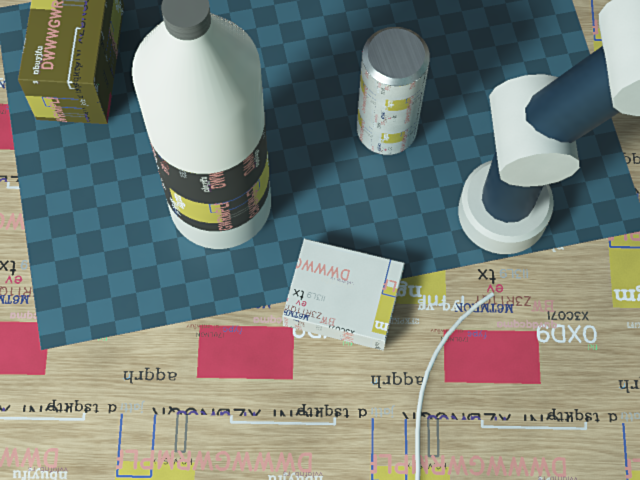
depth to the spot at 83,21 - 40.6 inches
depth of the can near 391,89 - 37.6 inches
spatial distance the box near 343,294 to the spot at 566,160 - 8.7 inches
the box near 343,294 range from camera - 39.1 inches
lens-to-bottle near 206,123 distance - 32.3 inches
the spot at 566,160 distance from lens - 34.5 inches
